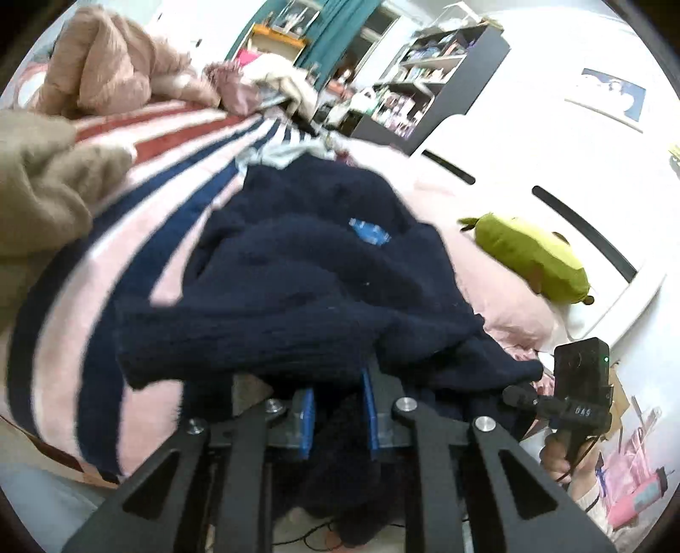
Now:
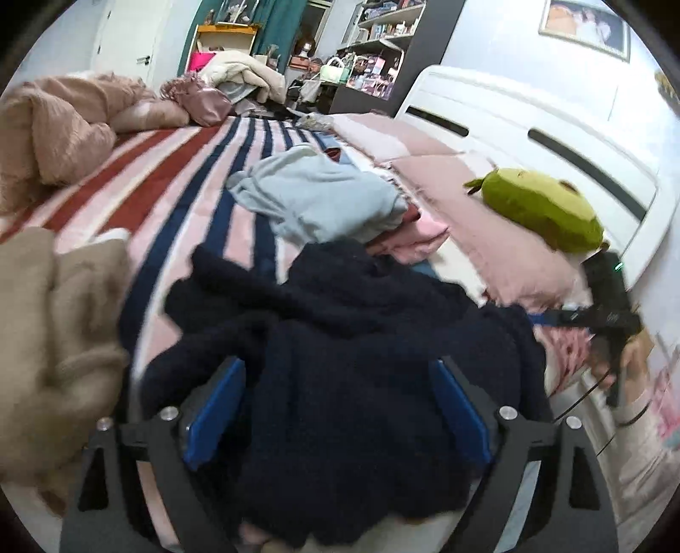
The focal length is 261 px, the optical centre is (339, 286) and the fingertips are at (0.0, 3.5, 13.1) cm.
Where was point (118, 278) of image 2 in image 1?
[115, 171]
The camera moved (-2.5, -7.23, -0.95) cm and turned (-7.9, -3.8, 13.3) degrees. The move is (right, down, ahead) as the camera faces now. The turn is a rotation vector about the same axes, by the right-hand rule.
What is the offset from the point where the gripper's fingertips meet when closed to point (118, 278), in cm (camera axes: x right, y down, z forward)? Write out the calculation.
Match in image 1: (115, 171)
Lens distortion: too large to triangulate
Depth: about 16.7 cm
Right of the camera: about -19.3 cm
Down from the camera: about -0.7 cm
From the fingertips = (right, down, depth) - fingertips = (-19.3, -0.7, 16.7) - (0.0, 3.5, 13.1) = (-19.3, -4.2, 3.6) cm
Between the fingers? no
